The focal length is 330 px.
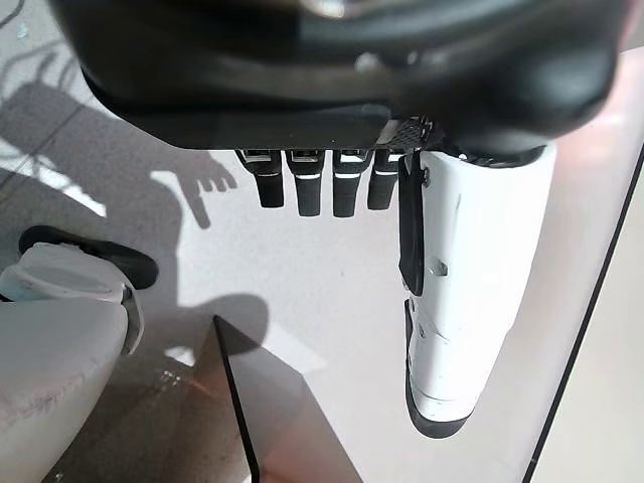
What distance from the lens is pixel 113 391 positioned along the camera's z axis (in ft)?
1.742

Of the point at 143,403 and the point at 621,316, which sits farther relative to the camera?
the point at 621,316

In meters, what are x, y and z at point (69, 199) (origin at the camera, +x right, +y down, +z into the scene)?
(-0.381, -0.052, 0.476)

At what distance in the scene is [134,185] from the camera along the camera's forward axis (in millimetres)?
514

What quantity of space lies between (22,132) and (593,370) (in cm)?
195.8

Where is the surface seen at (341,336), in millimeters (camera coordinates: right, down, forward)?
(26, 237, 760)

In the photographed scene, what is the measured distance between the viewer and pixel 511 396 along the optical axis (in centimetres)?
123.4

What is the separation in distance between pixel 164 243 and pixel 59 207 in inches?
5.77

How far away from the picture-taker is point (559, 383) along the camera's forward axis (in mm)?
1461

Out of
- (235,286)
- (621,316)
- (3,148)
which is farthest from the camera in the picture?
(621,316)

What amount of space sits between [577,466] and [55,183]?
1.875 m

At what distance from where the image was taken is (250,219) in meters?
0.614

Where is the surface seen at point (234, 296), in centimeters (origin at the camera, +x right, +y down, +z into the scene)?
(-18.1, 11.6, 61.8)

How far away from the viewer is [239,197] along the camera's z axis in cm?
59.8

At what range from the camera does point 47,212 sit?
46.6cm

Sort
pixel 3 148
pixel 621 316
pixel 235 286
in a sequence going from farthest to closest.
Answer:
pixel 621 316, pixel 235 286, pixel 3 148

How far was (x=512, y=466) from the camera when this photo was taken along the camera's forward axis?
1303mm

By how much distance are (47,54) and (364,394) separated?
89.2 cm

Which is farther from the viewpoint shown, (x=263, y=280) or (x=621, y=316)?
(x=621, y=316)

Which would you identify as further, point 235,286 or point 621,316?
point 621,316

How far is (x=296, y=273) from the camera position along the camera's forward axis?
678 mm

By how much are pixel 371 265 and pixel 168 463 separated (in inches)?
21.95

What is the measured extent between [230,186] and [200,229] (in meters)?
0.093
